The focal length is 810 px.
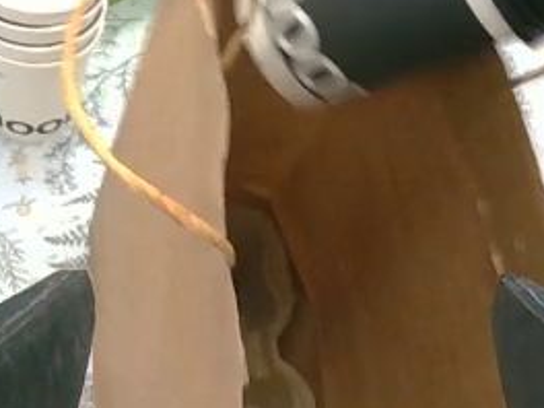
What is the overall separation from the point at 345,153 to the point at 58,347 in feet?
1.121

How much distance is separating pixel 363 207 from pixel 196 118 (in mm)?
183

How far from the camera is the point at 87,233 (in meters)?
0.575

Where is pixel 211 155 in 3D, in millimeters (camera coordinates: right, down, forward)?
(-20, -16, 275)

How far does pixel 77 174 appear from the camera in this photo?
1.952 feet

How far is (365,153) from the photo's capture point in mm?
440

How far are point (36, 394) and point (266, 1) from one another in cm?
23.2

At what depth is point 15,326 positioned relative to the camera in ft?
0.376

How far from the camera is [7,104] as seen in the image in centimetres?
54.5

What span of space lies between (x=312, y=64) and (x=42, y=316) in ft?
0.706

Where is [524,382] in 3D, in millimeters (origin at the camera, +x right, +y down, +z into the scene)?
(41, 29, 129)

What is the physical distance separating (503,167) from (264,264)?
0.252 m

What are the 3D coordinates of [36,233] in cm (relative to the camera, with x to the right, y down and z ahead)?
(-16.3, 2.1, 56.5)

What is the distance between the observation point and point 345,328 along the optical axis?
498mm

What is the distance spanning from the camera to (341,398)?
1.640ft

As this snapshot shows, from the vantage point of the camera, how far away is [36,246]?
561mm

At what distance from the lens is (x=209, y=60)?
290 millimetres
